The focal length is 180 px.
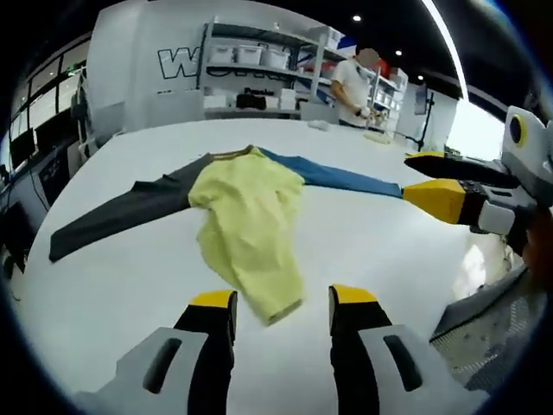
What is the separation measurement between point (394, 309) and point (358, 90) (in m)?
1.691

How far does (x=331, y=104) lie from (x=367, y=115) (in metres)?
2.138

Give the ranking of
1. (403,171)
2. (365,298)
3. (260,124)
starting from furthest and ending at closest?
(260,124) > (403,171) > (365,298)

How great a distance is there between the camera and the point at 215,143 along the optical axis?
1.793 ft

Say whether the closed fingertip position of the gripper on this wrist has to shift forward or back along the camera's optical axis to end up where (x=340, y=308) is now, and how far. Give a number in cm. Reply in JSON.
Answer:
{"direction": "back", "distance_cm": 4.5}

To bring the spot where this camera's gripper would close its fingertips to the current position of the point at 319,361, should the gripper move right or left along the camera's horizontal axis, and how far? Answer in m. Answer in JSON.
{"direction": "right", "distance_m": 0.037}

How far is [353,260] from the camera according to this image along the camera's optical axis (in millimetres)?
227

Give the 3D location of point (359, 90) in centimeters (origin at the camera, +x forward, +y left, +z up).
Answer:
(127.5, -69.9, 103.5)

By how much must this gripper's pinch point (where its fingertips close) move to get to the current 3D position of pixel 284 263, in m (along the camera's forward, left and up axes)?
(0.084, -0.007, -0.015)

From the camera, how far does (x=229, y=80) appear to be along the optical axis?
206.5 cm

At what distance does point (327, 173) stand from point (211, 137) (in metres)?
0.431

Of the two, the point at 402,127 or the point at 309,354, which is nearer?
the point at 309,354

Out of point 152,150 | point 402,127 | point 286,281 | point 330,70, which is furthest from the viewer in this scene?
point 402,127

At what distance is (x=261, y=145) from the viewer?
22.48 inches

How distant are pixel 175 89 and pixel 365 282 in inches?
106.75

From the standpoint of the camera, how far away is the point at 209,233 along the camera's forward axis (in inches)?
8.71

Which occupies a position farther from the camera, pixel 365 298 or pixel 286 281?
pixel 286 281

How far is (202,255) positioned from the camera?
201 millimetres

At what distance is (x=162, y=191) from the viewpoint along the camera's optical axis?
28.5 centimetres

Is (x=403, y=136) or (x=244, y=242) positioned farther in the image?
(x=403, y=136)

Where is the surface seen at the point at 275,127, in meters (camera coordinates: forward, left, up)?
(0.858, 0.028, 0.399)

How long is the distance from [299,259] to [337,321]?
0.150 metres

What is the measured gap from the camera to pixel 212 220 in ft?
0.744

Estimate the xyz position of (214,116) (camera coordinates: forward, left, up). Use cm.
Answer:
(208.7, 86.6, 119.3)

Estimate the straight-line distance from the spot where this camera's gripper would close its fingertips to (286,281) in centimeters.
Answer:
7.0

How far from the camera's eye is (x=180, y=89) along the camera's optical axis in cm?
178.7

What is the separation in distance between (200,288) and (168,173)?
299 millimetres
